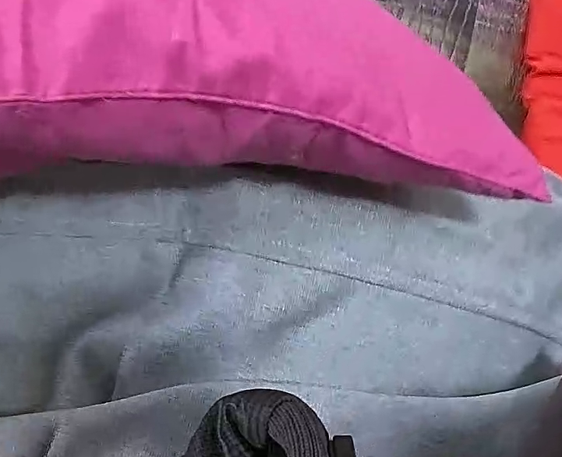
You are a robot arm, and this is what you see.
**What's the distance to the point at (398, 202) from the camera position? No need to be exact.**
Approx. 272mm.

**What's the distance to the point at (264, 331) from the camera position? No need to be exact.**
Approx. 235mm.

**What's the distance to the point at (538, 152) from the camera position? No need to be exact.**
Approx. 461mm.

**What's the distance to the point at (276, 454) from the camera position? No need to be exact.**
Approx. 104mm.

